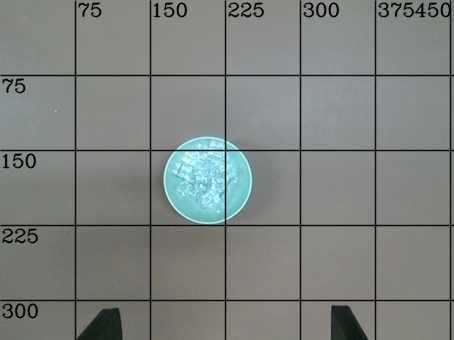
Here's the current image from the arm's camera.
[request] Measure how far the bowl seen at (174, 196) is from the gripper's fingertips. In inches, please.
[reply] 16.1 inches.
